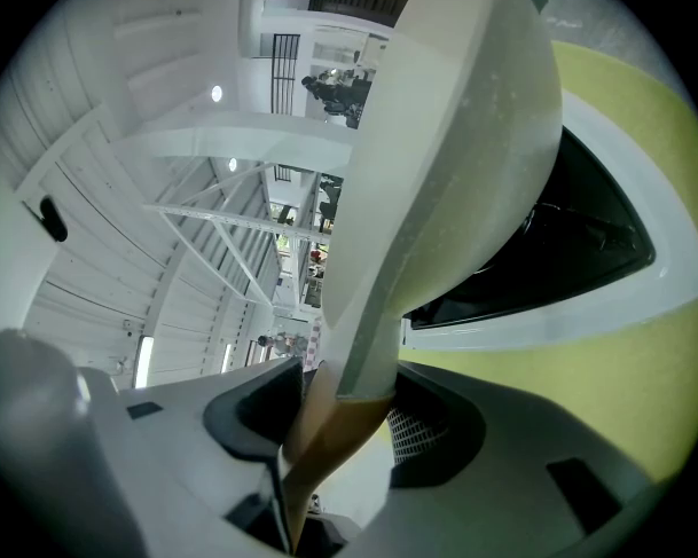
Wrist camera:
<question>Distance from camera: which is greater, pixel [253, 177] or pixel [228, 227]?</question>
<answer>pixel [253, 177]</answer>
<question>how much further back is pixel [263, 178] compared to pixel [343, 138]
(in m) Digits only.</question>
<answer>0.330</answer>
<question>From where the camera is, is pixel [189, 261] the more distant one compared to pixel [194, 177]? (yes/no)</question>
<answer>yes</answer>
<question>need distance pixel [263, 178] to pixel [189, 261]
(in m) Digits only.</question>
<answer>2.149</answer>
